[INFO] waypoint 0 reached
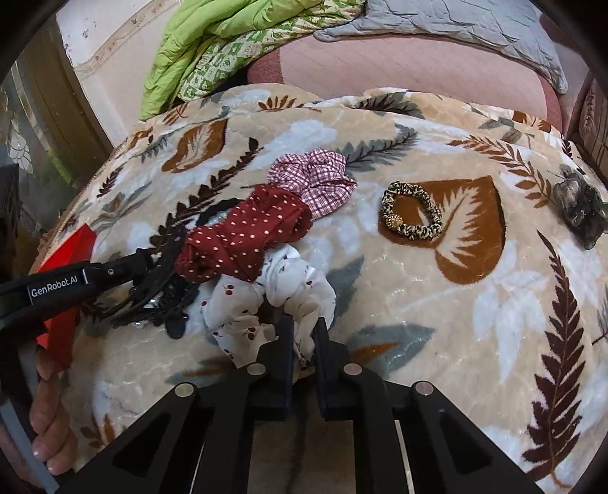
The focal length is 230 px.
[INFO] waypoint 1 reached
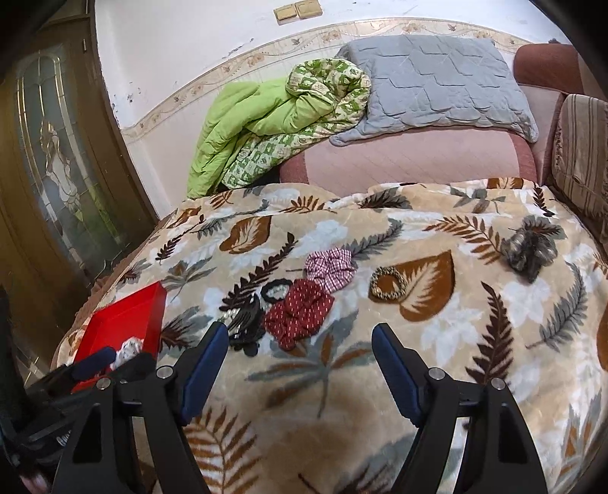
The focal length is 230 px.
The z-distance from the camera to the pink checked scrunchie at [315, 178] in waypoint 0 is 18.8 centimetres.
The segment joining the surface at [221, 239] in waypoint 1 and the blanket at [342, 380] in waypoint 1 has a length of 46.8 centimetres.
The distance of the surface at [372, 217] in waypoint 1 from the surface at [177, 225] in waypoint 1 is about 62.9 centimetres.
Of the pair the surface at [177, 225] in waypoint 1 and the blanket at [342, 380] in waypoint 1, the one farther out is the surface at [177, 225] in waypoint 1.
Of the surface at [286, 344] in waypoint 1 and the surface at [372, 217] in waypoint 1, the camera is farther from the surface at [372, 217] in waypoint 1.
